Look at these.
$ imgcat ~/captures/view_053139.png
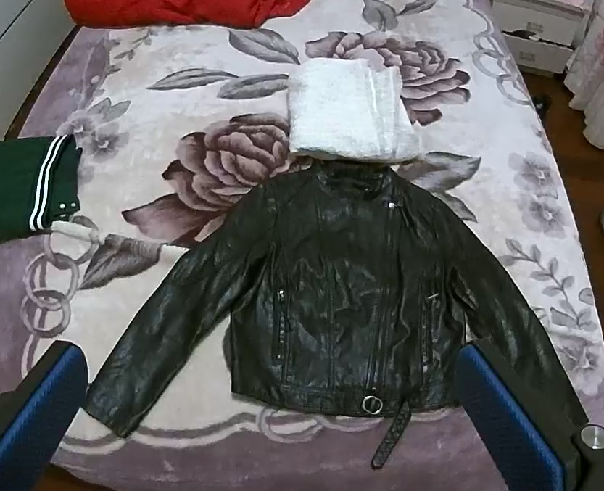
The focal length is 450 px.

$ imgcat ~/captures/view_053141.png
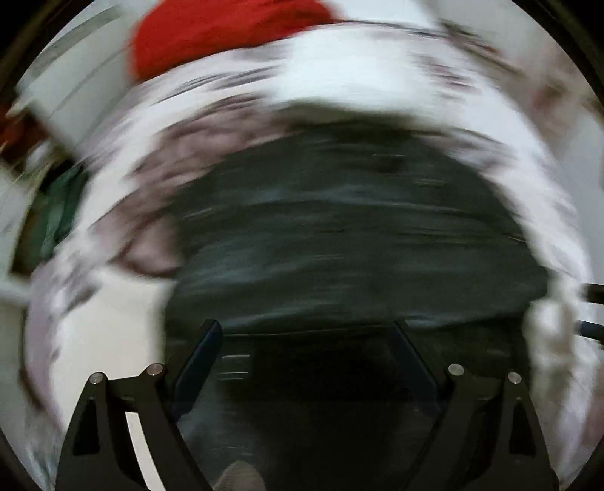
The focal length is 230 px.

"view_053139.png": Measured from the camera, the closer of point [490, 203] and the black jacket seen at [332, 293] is the black jacket seen at [332, 293].
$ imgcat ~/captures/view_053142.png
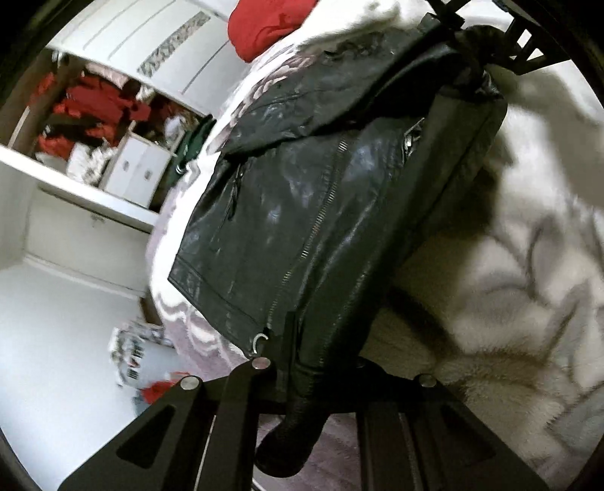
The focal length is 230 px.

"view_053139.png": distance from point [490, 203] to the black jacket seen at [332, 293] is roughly 0.41 metres
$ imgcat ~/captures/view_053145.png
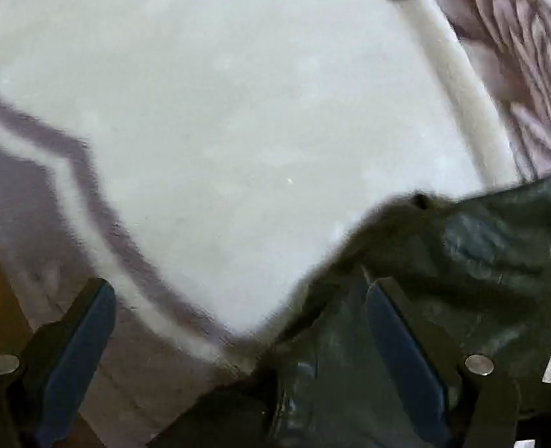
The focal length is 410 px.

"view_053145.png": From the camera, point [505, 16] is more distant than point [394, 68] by 0.08 metres.
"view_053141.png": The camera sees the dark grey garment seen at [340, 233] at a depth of 0.22 metres.
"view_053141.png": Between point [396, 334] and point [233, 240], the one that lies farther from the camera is point [233, 240].
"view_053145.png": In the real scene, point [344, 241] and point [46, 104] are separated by 0.21 metres, point to point.
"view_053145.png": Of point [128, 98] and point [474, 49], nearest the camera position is point [128, 98].
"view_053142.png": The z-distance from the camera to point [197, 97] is 1.19 metres.
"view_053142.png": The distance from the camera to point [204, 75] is 1.16 metres.
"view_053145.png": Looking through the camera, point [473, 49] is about 0.34 metres away.
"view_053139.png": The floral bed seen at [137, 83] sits 1.06 metres from the camera.
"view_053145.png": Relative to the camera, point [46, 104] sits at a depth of 0.22 metres.
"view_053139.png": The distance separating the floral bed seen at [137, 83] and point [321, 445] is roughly 0.95 metres.
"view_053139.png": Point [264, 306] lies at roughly 0.76 metres from the camera.
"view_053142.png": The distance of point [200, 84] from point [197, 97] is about 0.11 metres.
